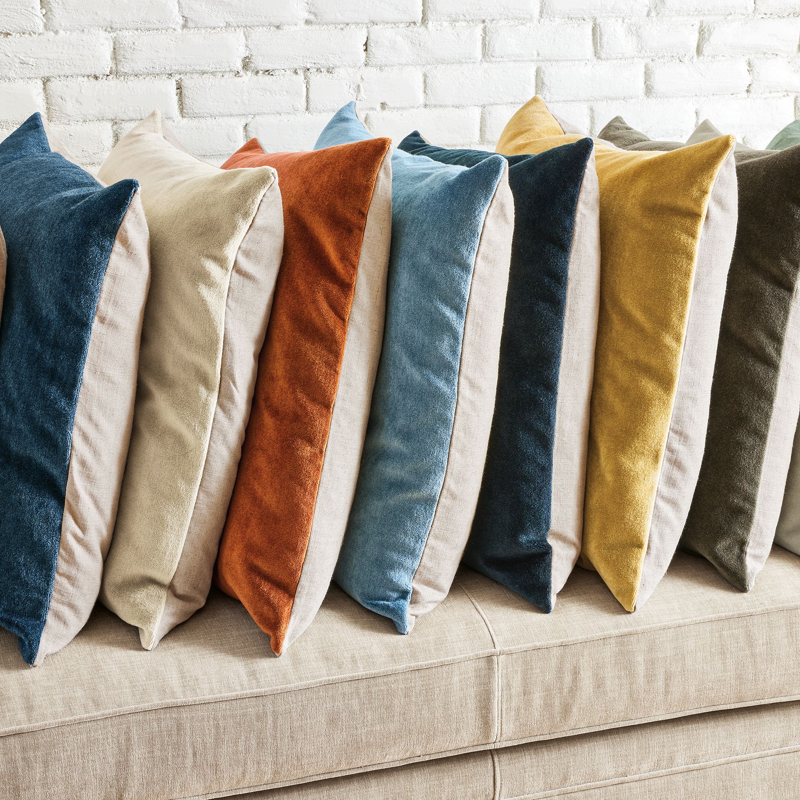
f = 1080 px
Query: How long is the golden yellow velvet pillow located at (648, 342) in actual size? Roughly is fine. Tell me briefly.
Result: around 441 millimetres
Query: From the camera, how far is the golden yellow velvet pillow located at (648, 342)? Roughly is fine. Answer in a sentence.
Result: It's roughly 1035 millimetres from the lens.
Query: Estimate the physical length of the rust orange velvet pillow located at (310, 384) from the picture. Roughly is fine. Tell me briefly.
Result: Around 475 millimetres long.
Query: I need the actual distance from the golden yellow velvet pillow located at (648, 342) to the cream velvet pillow located at (188, 371), not the on-screen one. Roughly is fine. Tell me briefly.
Result: About 436 millimetres apart.
Query: Can you estimate how long the cream velvet pillow located at (188, 371) is? Roughly is fine. Tell me briefly.
Result: Around 453 millimetres, longest side.
Query: depth from camera for the cream velvet pillow located at (188, 371)
Roughly is fine. Tell me briefly.
Result: 992 millimetres.
Query: dist the light blue velvet pillow located at (428, 380) to the rust orange velvet pillow located at (310, 384)? Roughly is fine. Tell me briefly.
Result: About 110 millimetres, straight-line.
